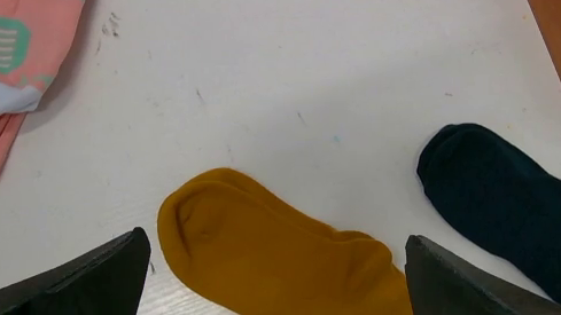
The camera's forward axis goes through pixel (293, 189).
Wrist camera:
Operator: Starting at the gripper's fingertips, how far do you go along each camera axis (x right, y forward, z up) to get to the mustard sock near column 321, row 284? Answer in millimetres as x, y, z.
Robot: (27, 183, -53)
